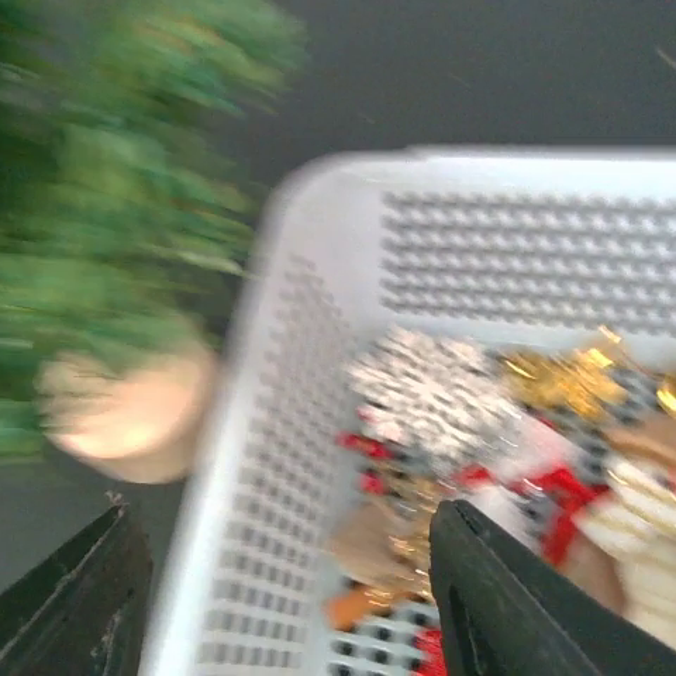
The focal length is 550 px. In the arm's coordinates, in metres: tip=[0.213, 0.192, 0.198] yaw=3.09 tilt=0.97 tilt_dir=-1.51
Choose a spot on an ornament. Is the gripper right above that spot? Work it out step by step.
Ornament: at (573, 380)
Where the gripper would land: (351, 601)
Gap right in the image: about 0.125 m
Gap up in the image: about 0.108 m
Image right, in the arm's axes = (cos(yaw), sin(yaw)) = (cos(3.09), sin(3.09)) = (-0.999, 0.052)
Image up, in the arm's axes = (-sin(yaw), cos(yaw)) = (-0.052, -0.999)
Move = gap right * image right + gap up * image up = 0.125 * (-0.999, 0.052) + 0.108 * (-0.052, -0.999) = (-0.130, -0.101) m
Goal = tip + move = (0.213, 0.192) + (-0.130, -0.101) = (0.083, 0.091) m
Length of the move = sqrt((-0.130)^2 + (-0.101)^2) = 0.165 m
Lined up (within 0.02 m)? 0.165 >= 0.02, so no
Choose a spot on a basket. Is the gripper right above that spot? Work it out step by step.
Basket: at (514, 247)
Where the gripper would land: (351, 601)
Gap right in the image: about 0.094 m
Gap up in the image: about 0.160 m
Image right, in the arm's axes = (cos(yaw), sin(yaw)) = (cos(3.09), sin(3.09)) = (-0.999, 0.052)
Image up, in the arm's axes = (-sin(yaw), cos(yaw)) = (-0.052, -0.999)
Move = gap right * image right + gap up * image up = 0.094 * (-0.999, 0.052) + 0.160 * (-0.052, -0.999) = (-0.102, -0.155) m
Goal = tip + move = (0.213, 0.192) + (-0.102, -0.155) = (0.111, 0.037) m
Length of the move = sqrt((-0.102)^2 + (-0.155)^2) = 0.186 m
Lined up (within 0.02 m)? 0.186 >= 0.02, so no
